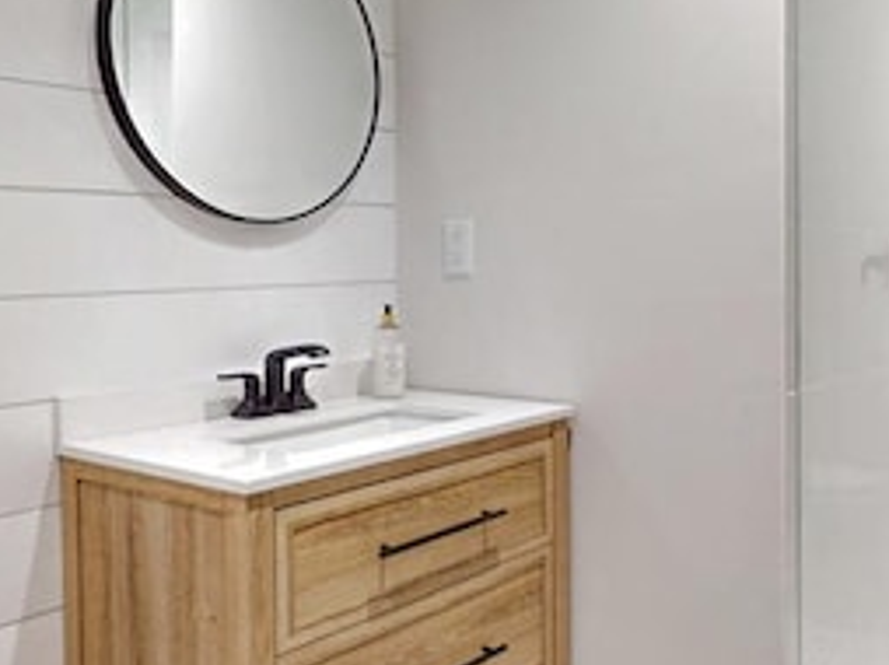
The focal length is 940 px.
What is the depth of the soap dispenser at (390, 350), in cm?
212.7
